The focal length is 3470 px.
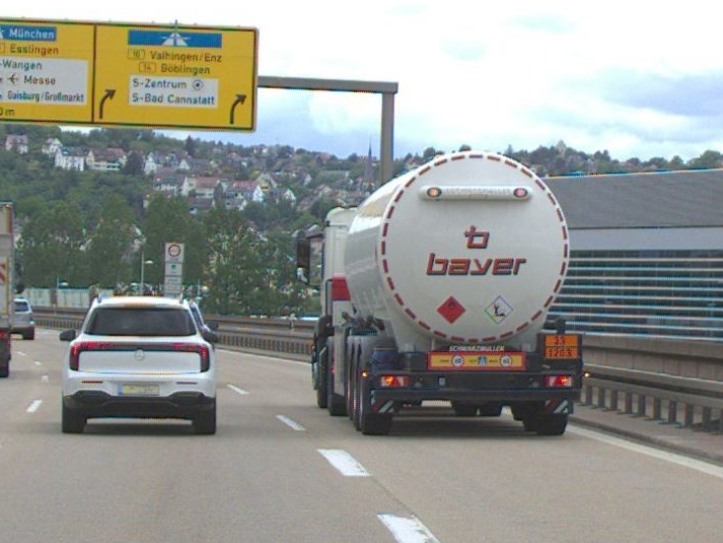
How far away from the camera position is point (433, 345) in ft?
134

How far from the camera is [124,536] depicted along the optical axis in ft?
75.0

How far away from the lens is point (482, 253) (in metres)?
40.2

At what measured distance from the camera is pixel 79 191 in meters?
69.3

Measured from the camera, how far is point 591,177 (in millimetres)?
40337

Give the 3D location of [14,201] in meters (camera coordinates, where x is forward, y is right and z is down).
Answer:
(68.99, -6.89, -1.38)

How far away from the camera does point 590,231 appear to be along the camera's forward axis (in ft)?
133

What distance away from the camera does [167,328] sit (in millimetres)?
40625

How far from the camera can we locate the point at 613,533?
23615mm

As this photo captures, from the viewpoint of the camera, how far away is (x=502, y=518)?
2515cm

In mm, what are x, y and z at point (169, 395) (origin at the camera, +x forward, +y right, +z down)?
(40554, -2240, 1438)
